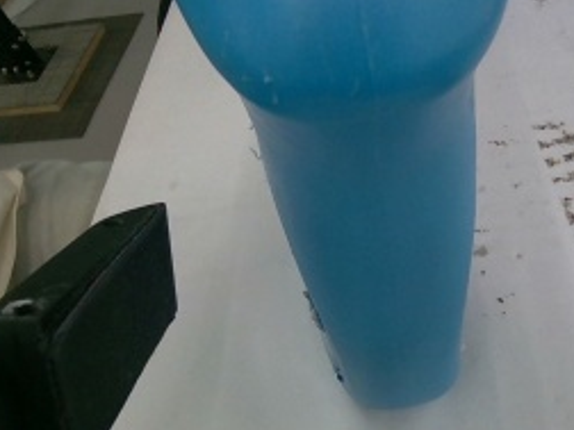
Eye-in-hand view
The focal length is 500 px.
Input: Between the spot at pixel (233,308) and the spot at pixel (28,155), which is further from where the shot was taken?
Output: the spot at pixel (28,155)
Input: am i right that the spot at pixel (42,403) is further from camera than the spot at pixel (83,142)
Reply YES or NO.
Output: NO
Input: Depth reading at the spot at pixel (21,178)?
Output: 0.448 m
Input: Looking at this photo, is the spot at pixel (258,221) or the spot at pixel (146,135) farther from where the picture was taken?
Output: the spot at pixel (146,135)
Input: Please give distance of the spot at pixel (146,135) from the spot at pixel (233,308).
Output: 0.131 m
